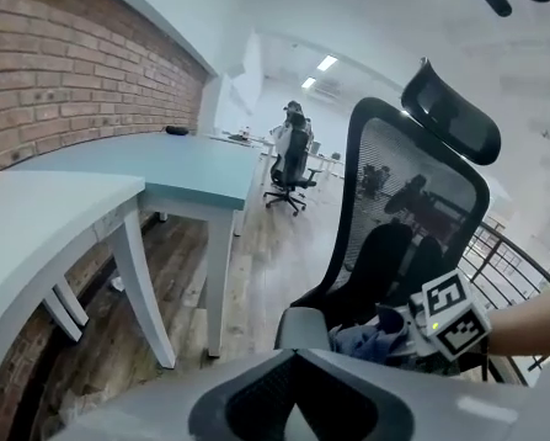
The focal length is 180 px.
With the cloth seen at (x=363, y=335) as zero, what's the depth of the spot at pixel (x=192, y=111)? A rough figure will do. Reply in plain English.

That's about 161 centimeters.

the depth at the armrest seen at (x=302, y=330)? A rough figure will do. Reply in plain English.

The armrest seen at (x=302, y=330) sits about 24 centimeters away.

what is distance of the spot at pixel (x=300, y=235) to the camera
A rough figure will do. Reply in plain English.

Looks like 200 centimeters.

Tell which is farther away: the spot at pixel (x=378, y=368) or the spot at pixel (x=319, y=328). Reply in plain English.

The more distant is the spot at pixel (x=319, y=328).

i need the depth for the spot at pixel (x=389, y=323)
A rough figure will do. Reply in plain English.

22 centimeters, roughly.

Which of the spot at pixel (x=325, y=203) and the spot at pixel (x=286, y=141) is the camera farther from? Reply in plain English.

the spot at pixel (x=325, y=203)

